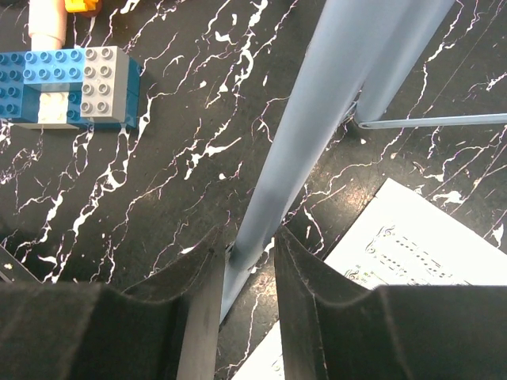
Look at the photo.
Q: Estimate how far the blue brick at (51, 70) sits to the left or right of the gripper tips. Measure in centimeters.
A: left: 18.5
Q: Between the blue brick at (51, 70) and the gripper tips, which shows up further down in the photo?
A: the gripper tips
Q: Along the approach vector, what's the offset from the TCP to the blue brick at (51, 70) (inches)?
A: 7.3
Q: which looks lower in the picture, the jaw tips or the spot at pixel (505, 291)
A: the spot at pixel (505, 291)
